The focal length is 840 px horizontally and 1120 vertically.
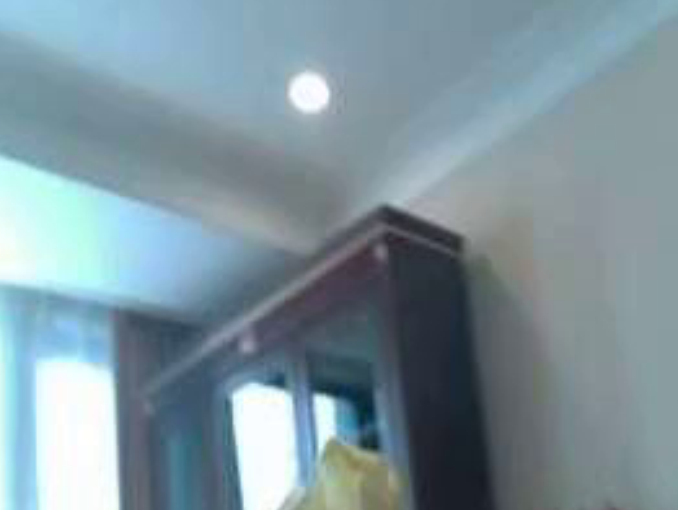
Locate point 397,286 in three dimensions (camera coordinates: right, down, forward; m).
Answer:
(0.186, 0.075, 2.653)

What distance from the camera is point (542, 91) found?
9.351ft

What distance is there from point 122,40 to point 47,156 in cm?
39.1

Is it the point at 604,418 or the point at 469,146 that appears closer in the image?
the point at 604,418

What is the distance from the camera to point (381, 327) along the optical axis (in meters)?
2.627

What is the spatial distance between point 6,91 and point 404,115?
4.612ft

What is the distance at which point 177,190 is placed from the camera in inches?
122.91

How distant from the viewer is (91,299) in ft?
12.162

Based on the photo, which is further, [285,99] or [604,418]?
[285,99]

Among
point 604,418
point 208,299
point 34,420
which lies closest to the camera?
point 604,418

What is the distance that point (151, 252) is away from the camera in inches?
131.54

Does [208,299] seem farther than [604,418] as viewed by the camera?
Yes

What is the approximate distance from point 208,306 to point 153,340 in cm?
31.9

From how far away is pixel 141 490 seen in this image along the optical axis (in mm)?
3600

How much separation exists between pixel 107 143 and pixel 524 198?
1.444m

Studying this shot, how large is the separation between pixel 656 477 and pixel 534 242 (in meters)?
0.717

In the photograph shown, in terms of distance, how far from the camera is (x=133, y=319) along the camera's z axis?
3.908 metres

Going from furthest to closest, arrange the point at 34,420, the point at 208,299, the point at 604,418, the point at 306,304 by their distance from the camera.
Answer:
the point at 208,299
the point at 34,420
the point at 306,304
the point at 604,418

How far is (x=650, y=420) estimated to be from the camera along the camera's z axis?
2388mm

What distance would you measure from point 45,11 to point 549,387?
177.5 centimetres

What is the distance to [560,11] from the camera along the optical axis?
108.34 inches

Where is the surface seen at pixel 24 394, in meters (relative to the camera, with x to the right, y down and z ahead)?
(-1.295, 0.433, 3.425)

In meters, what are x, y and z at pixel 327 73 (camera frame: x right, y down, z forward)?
(-0.038, -0.469, 2.953)
